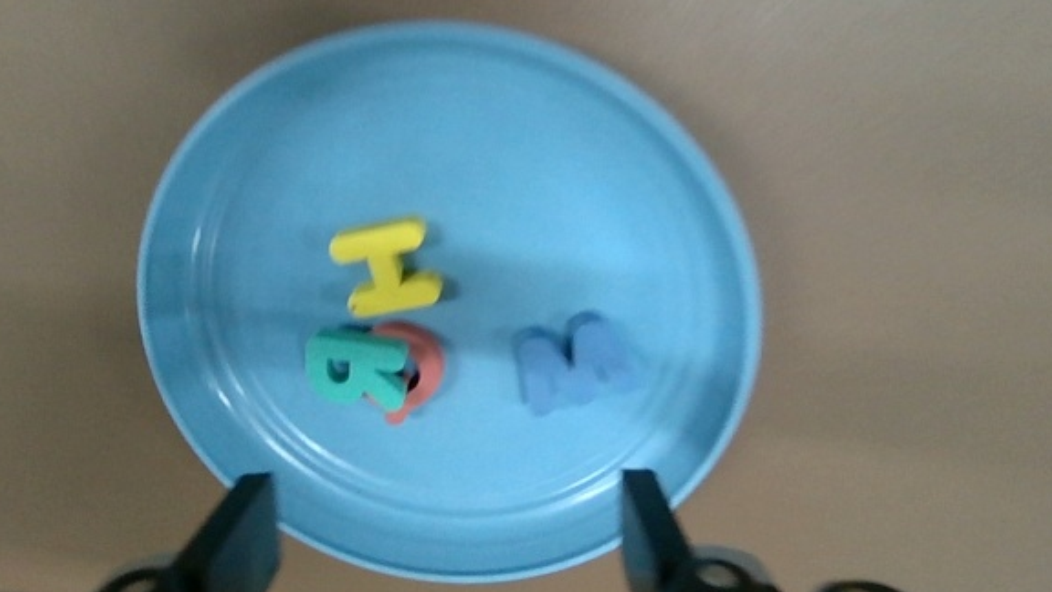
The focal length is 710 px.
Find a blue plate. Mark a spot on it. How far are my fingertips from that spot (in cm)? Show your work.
Where the fingertips would meet: at (448, 490), depth ~ 16.4 cm
Blue plate: at (457, 103), depth ~ 21.2 cm
Ahead = object depth - fingertip depth = 21.2 - 16.4 = 4.8 cm
Right of the fingertips ~ 0.0 cm
Down from the fingertips ~ -9.9 cm
Total distance = sqrt(ahead**2 + right**2 + down**2) = sqrt(4.8**2 + 0.0**2 + (-9.9)**2) = 11.0 cm
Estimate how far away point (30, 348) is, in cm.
26.5
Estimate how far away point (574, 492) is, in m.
0.257
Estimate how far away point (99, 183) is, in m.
0.240
